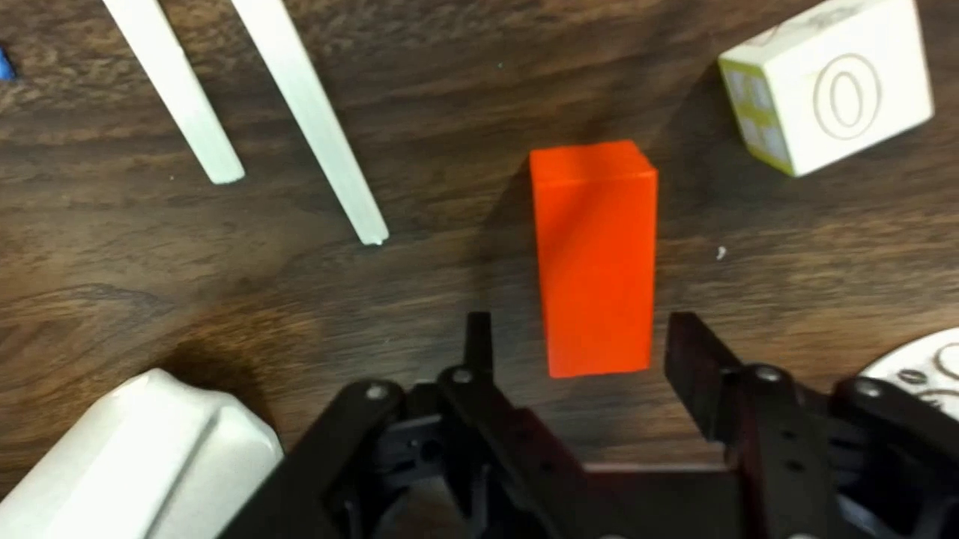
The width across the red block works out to 29 mm.
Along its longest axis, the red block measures 63 mm.
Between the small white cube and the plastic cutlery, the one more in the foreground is the small white cube.
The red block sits 136 mm from the camera.
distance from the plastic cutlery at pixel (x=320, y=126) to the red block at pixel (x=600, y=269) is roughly 86 mm
